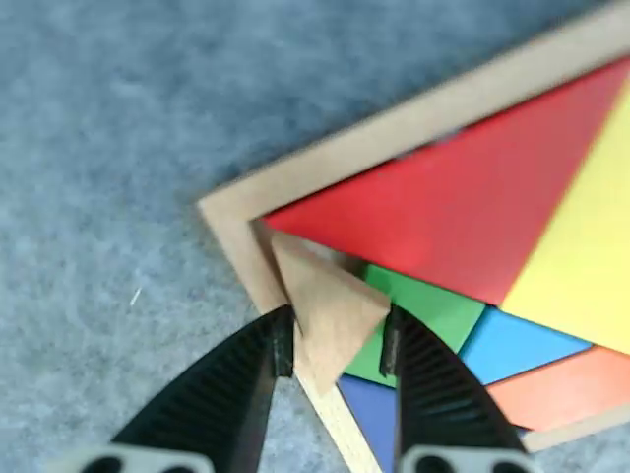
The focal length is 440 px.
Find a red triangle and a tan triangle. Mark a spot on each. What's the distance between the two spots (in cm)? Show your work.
Red triangle: pixel (451, 216), depth ≈ 11.2 cm
Tan triangle: pixel (340, 310), depth ≈ 11.6 cm
Offset across the image ≈ 3.7 cm
Depth offset = 11.6 − 11.2 = 0.4 cm
Total distance = √(offset across the image² + depth offset²) = √(3.7² + 0.4²) = 3.7 cm
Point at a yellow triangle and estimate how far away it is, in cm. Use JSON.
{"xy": [572, 288], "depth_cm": 12.1}
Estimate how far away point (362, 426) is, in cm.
14.1
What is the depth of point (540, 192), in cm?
11.1
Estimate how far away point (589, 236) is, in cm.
11.6
